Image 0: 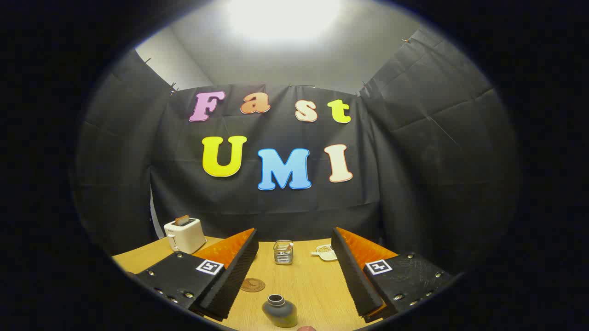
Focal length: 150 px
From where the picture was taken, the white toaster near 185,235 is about 49.9 centimeters away.
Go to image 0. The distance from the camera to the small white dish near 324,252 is 57.1 centimeters.
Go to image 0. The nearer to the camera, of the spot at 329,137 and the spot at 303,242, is the spot at 303,242.
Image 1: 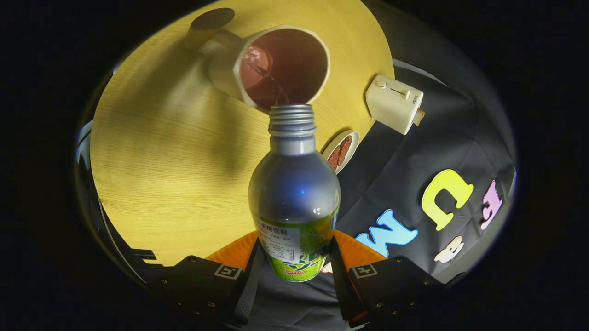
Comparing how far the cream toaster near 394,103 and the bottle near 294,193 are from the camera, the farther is the cream toaster.
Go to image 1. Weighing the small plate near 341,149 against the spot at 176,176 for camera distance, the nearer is the spot at 176,176.
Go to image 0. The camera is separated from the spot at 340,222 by 86.7 centimeters.
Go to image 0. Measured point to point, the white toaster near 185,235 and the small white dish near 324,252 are 65.5 centimeters apart.
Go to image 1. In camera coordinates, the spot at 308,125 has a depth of 8.0 centimeters.
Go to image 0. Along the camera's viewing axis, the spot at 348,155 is 97.0 centimeters out.
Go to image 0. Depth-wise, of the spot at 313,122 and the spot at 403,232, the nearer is the spot at 403,232.
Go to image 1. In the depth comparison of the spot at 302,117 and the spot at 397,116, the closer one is the spot at 302,117.
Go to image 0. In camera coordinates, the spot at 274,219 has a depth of 85.7 centimeters.
